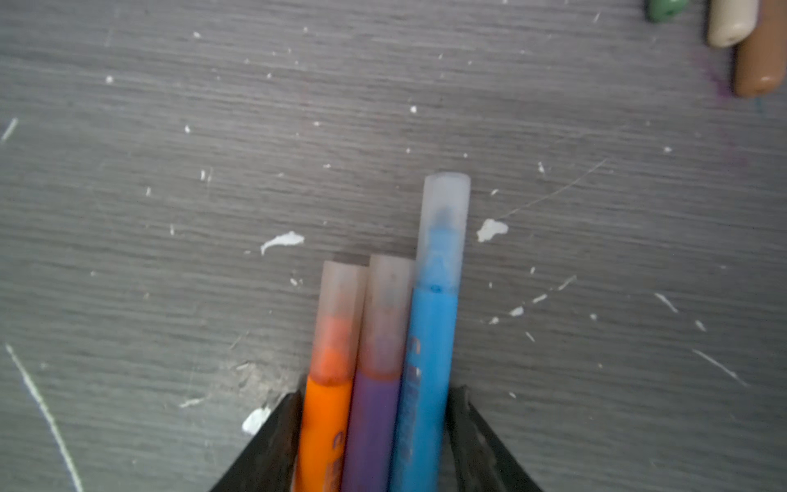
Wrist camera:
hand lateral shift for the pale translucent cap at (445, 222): right: 0.023 metres
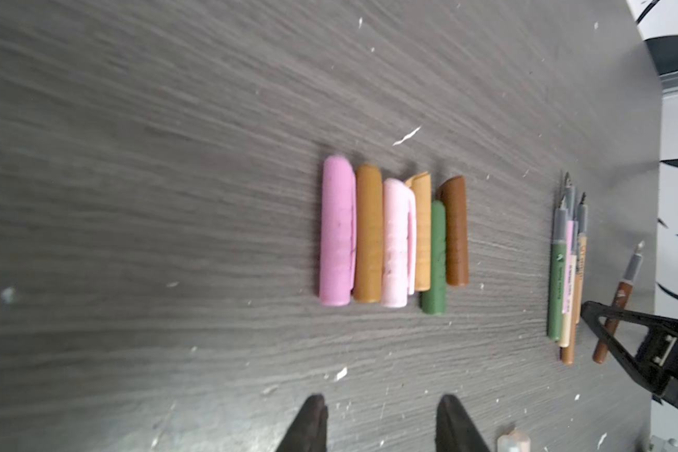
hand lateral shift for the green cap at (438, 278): right: 0.034 metres
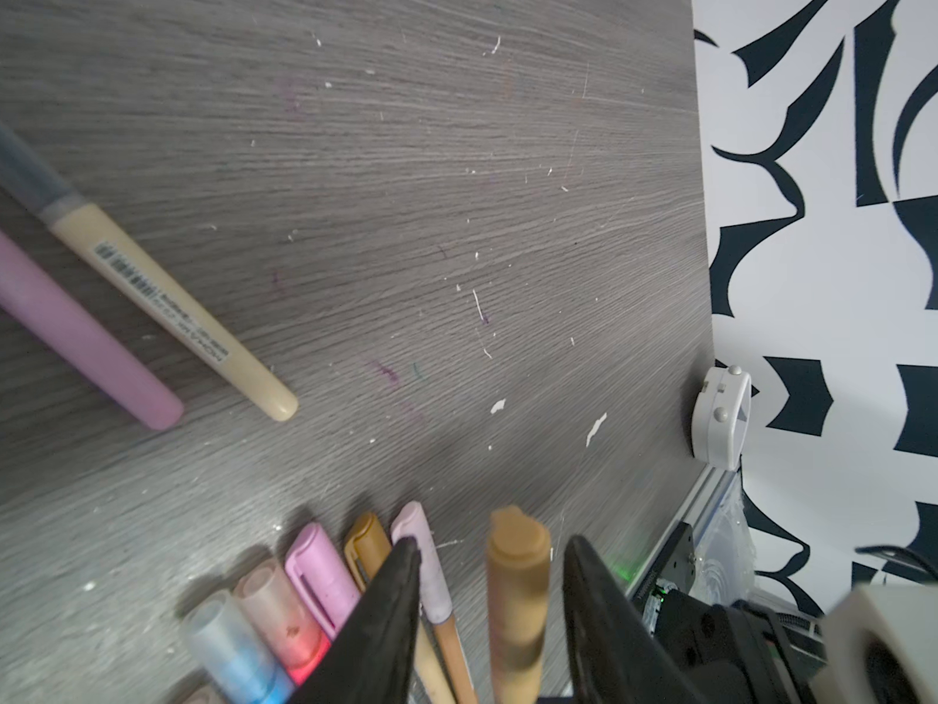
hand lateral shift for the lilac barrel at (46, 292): left: 0.118 metres
